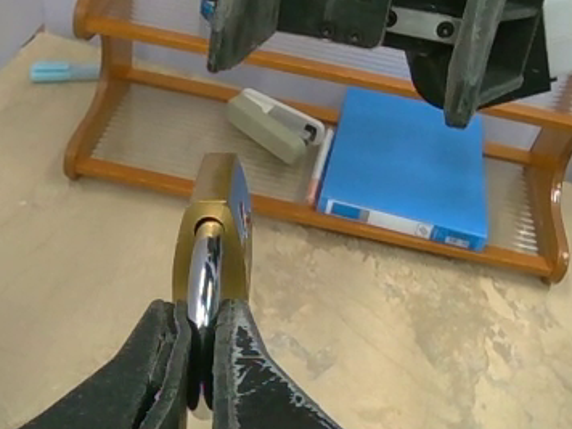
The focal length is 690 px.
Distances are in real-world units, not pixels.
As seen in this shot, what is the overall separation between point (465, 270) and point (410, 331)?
104 millimetres

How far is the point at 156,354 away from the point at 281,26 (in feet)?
0.55

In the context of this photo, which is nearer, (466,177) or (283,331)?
(283,331)

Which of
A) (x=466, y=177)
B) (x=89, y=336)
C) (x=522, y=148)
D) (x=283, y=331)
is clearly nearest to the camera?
(x=89, y=336)

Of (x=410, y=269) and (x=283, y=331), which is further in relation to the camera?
(x=410, y=269)

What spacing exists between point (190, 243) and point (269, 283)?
0.48 meters

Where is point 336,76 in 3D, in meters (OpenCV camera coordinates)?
(0.049, -0.137, 0.685)

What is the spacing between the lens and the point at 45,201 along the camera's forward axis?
0.66m

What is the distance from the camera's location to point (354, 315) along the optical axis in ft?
2.04

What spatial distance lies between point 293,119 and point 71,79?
27.4 cm

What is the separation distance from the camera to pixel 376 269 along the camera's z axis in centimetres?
66.7

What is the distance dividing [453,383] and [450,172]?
0.23 metres

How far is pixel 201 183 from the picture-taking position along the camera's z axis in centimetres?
17.4

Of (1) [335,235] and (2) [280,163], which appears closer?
(1) [335,235]

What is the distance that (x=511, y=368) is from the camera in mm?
608

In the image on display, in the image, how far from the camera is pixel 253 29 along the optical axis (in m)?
0.20

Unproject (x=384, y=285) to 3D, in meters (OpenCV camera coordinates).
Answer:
(0.091, 0.065, 0.653)

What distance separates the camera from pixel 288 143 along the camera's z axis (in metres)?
0.72

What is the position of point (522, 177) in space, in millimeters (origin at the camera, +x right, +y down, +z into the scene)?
(262, -41, 784)

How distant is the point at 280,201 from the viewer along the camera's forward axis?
0.68 meters

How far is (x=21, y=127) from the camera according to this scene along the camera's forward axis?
0.73 m

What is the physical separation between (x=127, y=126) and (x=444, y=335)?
0.40 metres

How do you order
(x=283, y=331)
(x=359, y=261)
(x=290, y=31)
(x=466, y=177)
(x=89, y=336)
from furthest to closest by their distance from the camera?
(x=466, y=177), (x=359, y=261), (x=283, y=331), (x=89, y=336), (x=290, y=31)
